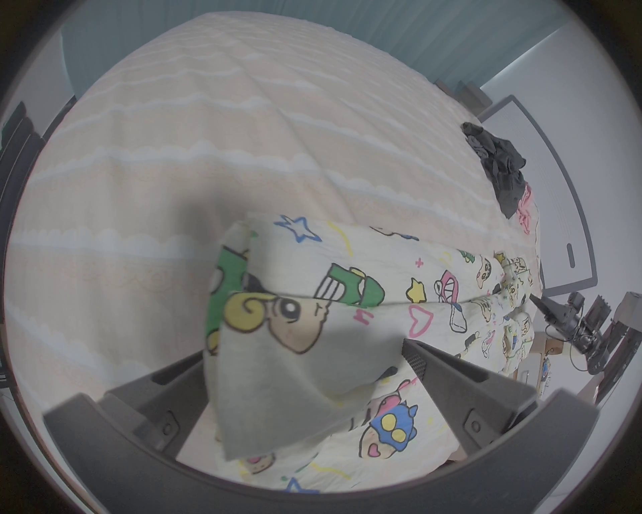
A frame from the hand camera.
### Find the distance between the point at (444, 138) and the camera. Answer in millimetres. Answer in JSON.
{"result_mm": 305}

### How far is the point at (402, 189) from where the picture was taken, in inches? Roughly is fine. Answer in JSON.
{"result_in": 7}

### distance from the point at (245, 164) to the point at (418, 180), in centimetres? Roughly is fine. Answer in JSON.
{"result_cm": 19}

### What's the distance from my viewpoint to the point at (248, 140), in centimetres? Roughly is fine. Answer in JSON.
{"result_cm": 12}

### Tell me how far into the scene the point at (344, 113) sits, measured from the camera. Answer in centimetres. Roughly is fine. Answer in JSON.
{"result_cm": 17}

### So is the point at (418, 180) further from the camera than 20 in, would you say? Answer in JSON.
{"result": false}

